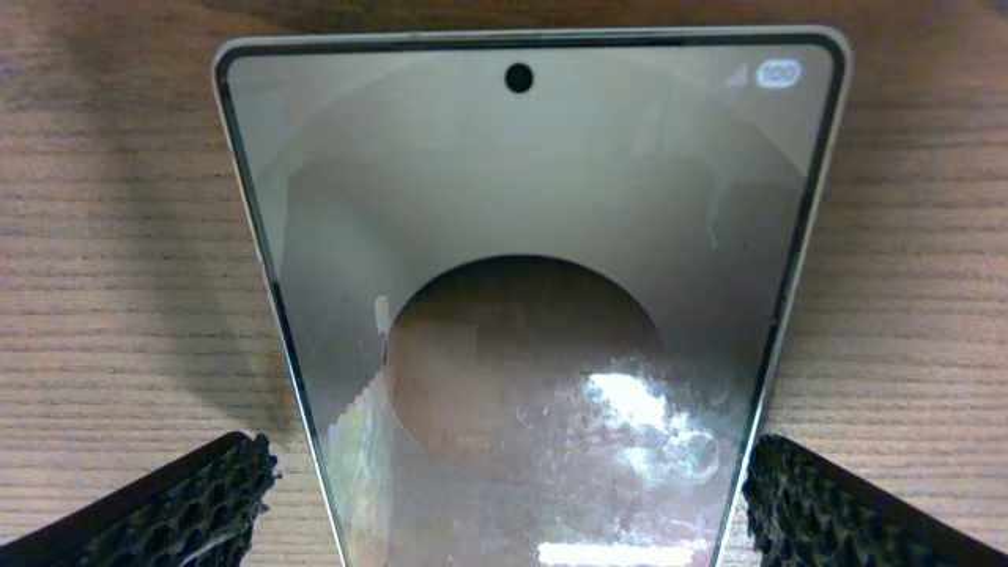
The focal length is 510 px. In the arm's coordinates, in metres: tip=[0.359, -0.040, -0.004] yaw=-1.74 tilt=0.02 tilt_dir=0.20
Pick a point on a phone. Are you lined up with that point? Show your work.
Phone: at (529, 194)
Where the gripper would land: (502, 451)
Offset right in the picture: about 0.004 m
Offset up in the picture: about 0.050 m
Picture right, in the arm's axes = (cos(yaw), sin(yaw)) = (cos(-1.74), sin(-1.74)) = (-0.168, -0.986)
Picture up, in the arm's axes = (-sin(yaw), cos(yaw)) = (0.986, -0.168)
Move = offset right * picture right + offset up * picture up = 0.004 * (-0.168, -0.986) + 0.050 * (0.986, -0.168) = (0.049, -0.012) m
New position = tip + move = (0.359, -0.040) + (0.049, -0.012) = (0.408, -0.052) m
Length of the move = sqrt(0.049^2 + (-0.012)^2) = 0.050 m
Lined up (within 0.02 m)? 0.050 >= 0.02, so no
